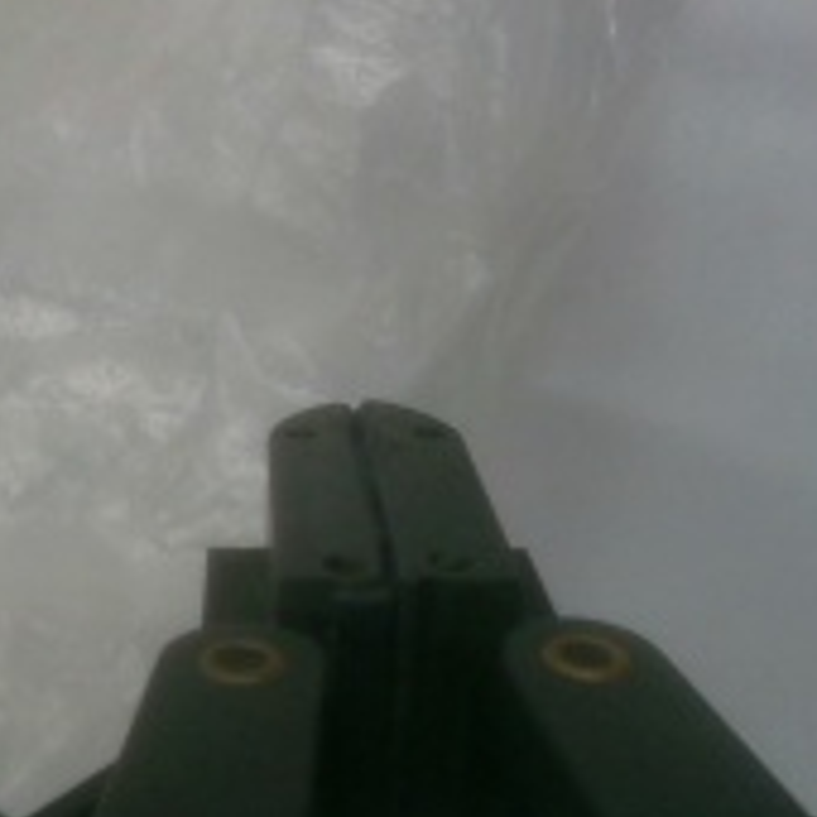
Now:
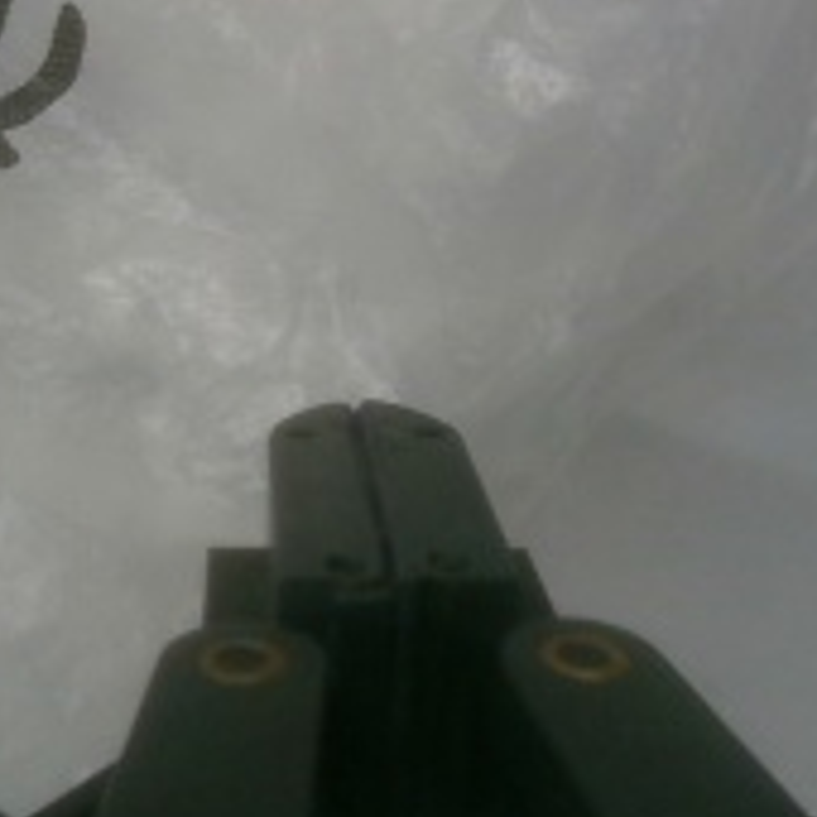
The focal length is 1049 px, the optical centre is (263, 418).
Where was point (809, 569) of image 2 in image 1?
hidden
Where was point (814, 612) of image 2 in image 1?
hidden
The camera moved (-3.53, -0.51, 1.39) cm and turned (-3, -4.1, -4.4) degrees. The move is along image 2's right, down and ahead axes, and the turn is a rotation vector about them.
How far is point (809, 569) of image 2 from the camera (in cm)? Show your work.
Same point in image 1: hidden, so can't triangulate
Depth by eye ~ 13.3 cm
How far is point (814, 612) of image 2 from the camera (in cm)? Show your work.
Same point in image 1: hidden, so can't triangulate
Depth by eye ~ 13.1 cm
